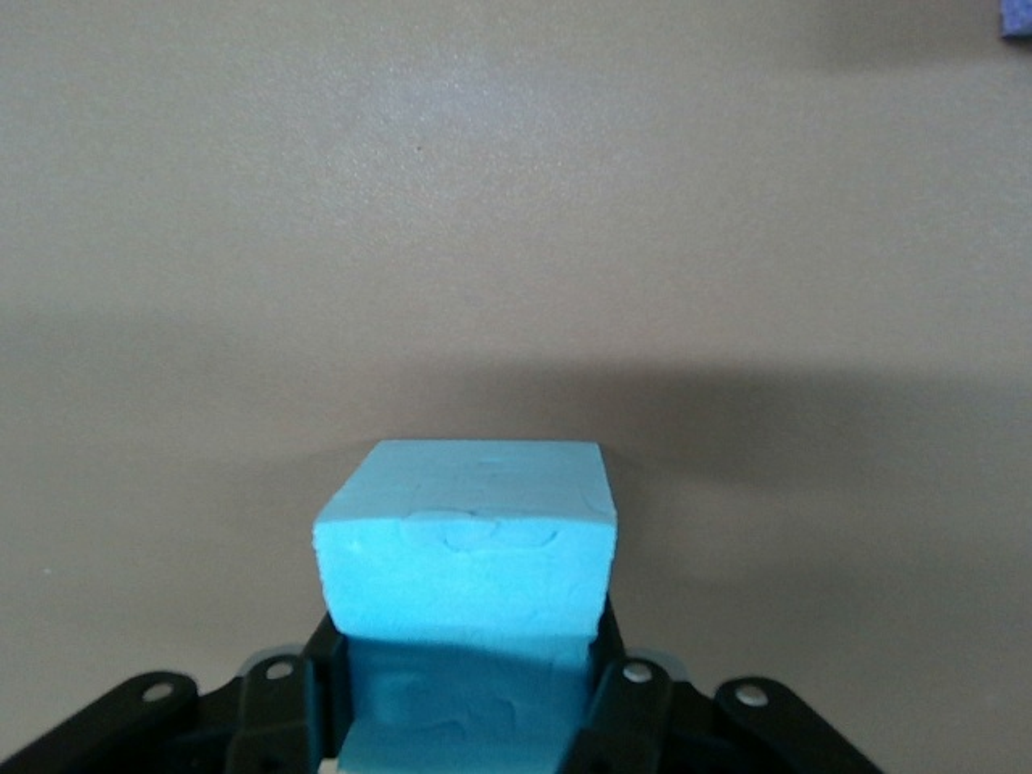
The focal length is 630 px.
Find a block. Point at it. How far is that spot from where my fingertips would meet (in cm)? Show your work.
Where the fingertips would meet: at (478, 616), depth ≈ 16.4 cm
Block: at (463, 552), depth ≈ 12.5 cm
Forward = object depth - fingertip depth = 12.5 - 16.4 = -3.9 cm
Right of the fingertips ≈ 0.0 cm
Down from the fingertips ≈ -2.7 cm
Total distance = √(forward² + right² + down²) = √((-3.9)² + 0.0² + (-2.7)²) = 4.7 cm
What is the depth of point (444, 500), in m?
0.14
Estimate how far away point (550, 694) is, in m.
0.13
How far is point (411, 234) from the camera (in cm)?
17.5
